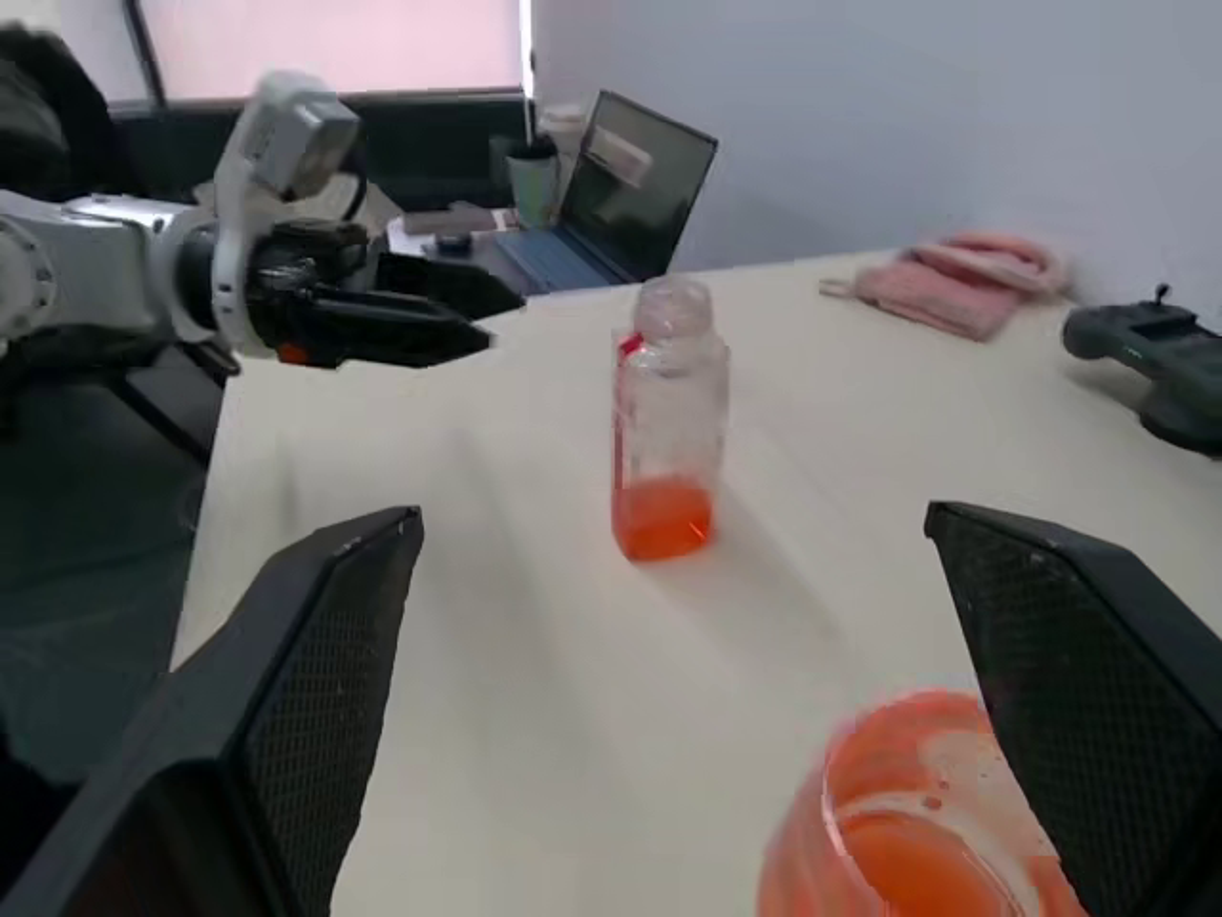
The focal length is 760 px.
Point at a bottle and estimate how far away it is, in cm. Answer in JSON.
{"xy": [673, 362], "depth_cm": 35.3}
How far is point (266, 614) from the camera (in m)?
0.069
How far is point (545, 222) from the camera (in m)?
1.275
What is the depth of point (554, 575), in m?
0.413
